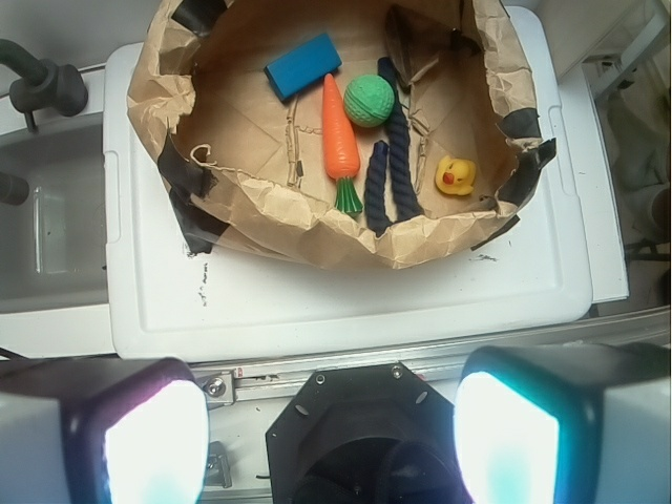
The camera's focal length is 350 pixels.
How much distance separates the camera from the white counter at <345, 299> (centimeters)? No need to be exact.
It's about 29 cm away.

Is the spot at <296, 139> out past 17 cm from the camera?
Yes.

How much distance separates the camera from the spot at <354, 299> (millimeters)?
285 mm from the camera.

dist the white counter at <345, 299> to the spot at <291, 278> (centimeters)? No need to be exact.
About 5 cm.

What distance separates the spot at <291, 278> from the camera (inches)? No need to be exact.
Around 11 in.

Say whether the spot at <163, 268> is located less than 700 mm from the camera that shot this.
Yes.

